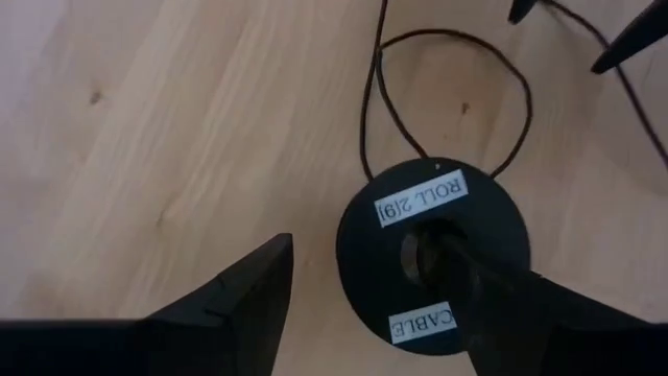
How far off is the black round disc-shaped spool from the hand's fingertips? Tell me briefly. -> 4.4 centimetres in a straight line.
